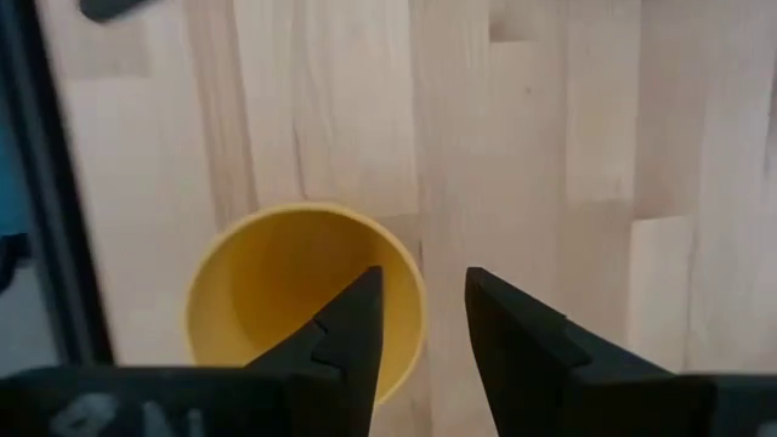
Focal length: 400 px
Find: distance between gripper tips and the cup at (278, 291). 10.8 cm
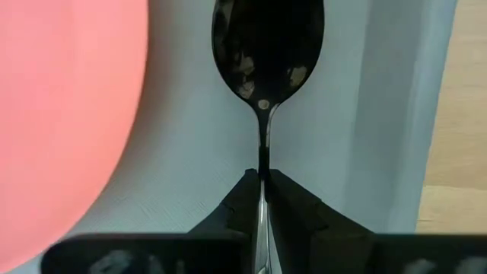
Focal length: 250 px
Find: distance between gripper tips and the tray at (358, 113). 4.9 cm
